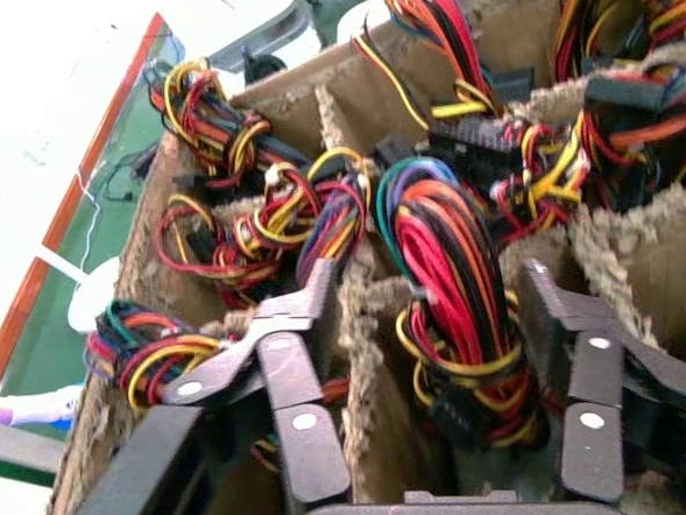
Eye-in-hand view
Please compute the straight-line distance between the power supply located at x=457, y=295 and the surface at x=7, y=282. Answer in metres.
~2.89 meters
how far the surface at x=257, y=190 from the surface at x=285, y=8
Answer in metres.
~2.13 meters
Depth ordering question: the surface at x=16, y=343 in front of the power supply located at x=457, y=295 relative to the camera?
no
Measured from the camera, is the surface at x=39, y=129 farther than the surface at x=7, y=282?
yes
